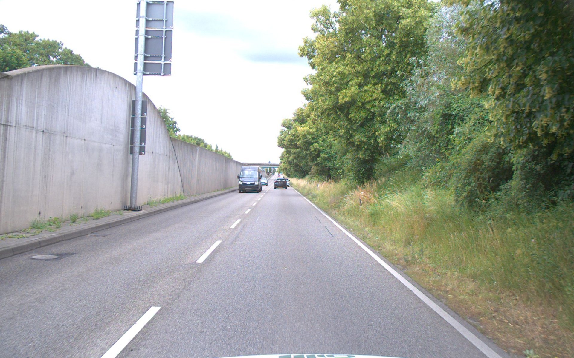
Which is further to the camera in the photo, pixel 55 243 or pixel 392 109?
pixel 392 109

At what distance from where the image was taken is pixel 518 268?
266 inches

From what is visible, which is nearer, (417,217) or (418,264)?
(418,264)

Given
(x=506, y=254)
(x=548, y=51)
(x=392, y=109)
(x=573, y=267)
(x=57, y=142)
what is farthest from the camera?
(x=392, y=109)

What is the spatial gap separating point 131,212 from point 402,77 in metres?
12.5

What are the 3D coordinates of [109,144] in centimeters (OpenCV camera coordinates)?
(-624, -102, 1652)

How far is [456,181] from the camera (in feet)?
34.4

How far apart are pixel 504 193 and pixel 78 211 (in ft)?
37.4

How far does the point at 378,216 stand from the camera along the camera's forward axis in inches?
585

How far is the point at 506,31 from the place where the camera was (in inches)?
194

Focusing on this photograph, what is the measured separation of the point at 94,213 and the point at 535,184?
12.4 meters

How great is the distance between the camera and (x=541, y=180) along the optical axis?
939cm

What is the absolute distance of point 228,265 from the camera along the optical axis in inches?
334

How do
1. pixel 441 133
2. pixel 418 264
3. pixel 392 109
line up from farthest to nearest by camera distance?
pixel 392 109
pixel 441 133
pixel 418 264

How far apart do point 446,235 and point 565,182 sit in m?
2.41

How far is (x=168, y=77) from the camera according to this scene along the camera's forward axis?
61.9ft

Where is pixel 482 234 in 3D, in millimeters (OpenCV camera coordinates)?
(3568, 1043, 9034)

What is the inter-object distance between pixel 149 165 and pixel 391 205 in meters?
11.8

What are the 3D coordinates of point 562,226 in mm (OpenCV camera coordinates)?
(4024, 717, 7185)

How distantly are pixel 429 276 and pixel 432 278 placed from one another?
0.19 m

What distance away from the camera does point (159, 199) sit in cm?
2348

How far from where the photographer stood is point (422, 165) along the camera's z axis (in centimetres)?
1742

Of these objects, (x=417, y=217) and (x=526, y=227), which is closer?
(x=526, y=227)
